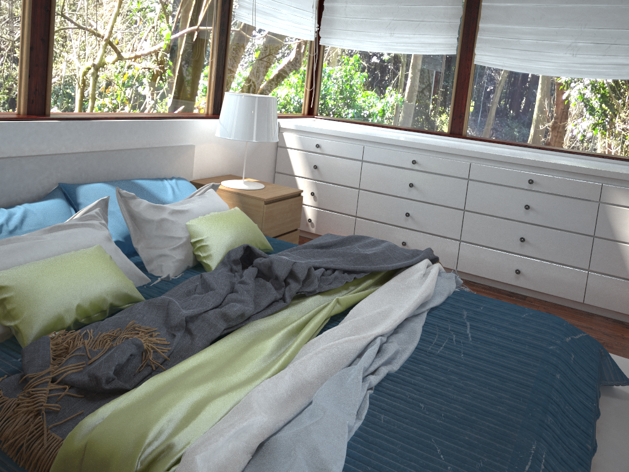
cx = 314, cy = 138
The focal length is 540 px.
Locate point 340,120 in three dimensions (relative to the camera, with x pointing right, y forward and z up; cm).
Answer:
(23, 470, 16)

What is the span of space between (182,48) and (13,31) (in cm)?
118

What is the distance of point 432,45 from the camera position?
14.1 feet

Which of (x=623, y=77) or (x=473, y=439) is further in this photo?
(x=623, y=77)

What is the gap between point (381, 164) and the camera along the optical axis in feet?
12.8

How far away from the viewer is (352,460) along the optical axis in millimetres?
1319

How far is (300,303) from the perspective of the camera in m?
2.04

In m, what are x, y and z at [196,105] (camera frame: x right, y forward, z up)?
(-0.80, 3.64, 0.23)

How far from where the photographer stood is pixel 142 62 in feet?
10.4

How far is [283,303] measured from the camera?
1.97m

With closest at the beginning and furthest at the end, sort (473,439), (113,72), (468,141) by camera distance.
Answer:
(473,439), (113,72), (468,141)

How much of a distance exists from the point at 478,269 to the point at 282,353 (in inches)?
87.5

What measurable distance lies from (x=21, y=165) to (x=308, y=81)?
2.83m

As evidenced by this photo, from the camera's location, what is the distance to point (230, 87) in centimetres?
392

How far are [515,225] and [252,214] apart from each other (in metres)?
1.68

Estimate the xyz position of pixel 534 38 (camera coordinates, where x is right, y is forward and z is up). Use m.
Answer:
(1.60, 3.91, 0.73)

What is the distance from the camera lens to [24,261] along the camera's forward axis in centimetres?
189

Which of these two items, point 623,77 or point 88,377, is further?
point 623,77

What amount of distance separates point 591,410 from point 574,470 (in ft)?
1.30

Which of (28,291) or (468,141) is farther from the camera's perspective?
(468,141)

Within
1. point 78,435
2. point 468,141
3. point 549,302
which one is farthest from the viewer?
point 468,141

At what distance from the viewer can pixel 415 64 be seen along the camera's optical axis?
14.6ft

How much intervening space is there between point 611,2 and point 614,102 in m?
0.69
